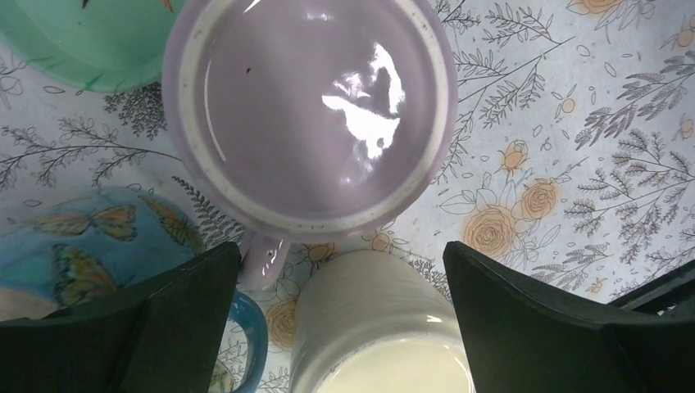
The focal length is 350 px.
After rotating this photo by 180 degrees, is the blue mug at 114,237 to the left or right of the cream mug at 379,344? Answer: right
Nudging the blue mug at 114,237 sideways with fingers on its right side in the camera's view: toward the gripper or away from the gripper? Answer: away from the gripper
